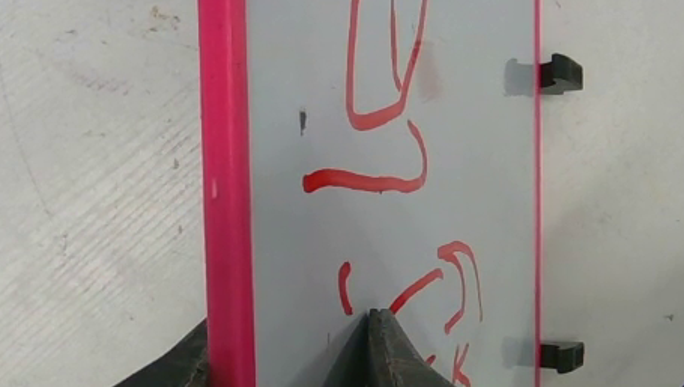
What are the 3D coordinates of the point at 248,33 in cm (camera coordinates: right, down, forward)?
(-1.5, -2.6, 10.8)

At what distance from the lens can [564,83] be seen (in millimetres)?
354

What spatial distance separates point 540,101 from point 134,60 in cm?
22.2

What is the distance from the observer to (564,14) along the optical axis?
15.04 inches

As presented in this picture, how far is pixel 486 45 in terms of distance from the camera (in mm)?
251

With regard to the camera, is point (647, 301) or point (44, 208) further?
point (647, 301)

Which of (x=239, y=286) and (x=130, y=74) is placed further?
(x=130, y=74)

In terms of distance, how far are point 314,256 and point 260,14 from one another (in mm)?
44

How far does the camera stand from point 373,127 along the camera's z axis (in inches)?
6.05

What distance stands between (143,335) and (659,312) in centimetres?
29.7

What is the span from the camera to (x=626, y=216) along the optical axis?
0.383m

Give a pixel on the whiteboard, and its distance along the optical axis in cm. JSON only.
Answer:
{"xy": [295, 30], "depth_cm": 12.3}

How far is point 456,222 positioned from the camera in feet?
0.679

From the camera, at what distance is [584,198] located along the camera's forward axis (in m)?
0.379

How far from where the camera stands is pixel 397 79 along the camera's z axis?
0.168 m

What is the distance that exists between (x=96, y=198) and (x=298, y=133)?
0.803ft

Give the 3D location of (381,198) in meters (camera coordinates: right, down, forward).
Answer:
(0.009, 0.001, 0.155)

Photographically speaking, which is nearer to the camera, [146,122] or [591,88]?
[146,122]
